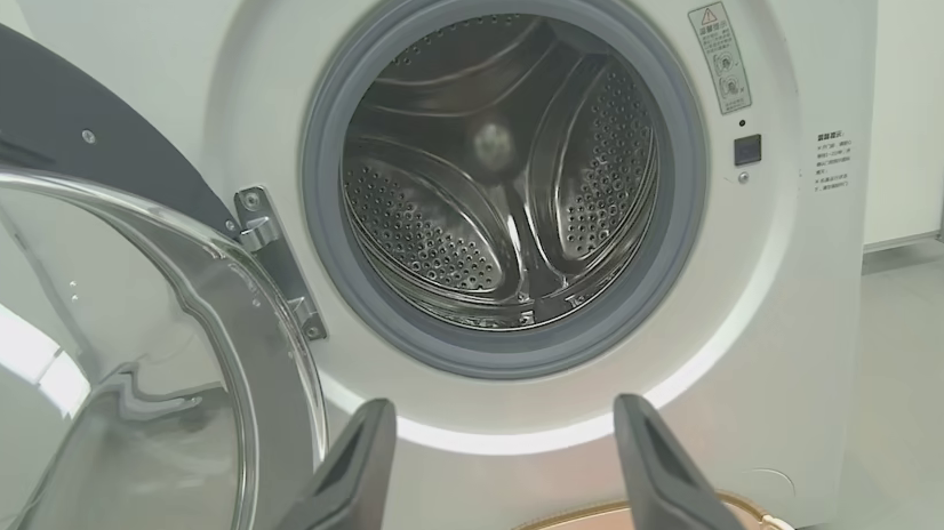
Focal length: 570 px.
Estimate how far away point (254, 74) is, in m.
0.38
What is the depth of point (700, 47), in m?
0.38
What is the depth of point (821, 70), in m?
0.38
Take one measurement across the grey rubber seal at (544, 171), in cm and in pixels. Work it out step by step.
Actual size ≈ 29.8 cm
Edge pixels: (302, 171), (708, 171)
Size in the image = 708 - 302 = 406 px
